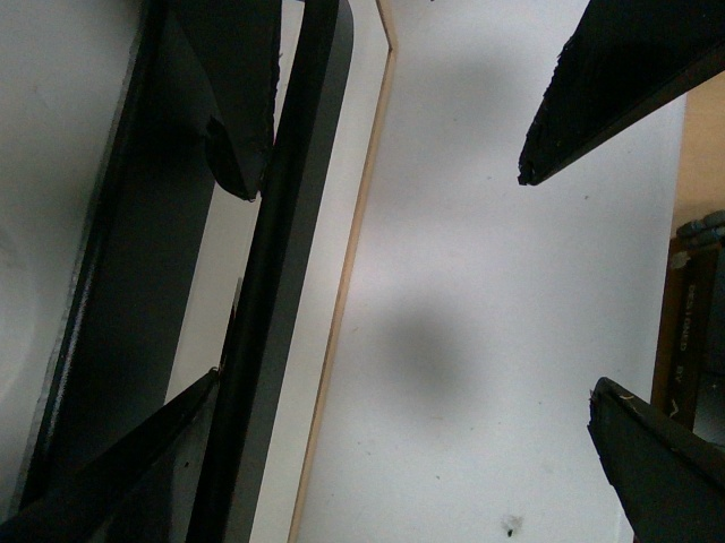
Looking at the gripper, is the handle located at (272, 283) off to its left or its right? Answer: The handle located at (272, 283) is positioned to the gripper's left.
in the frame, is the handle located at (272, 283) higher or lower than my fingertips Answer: In the frame, the handle located at (272, 283) appears higher than the fingertips.
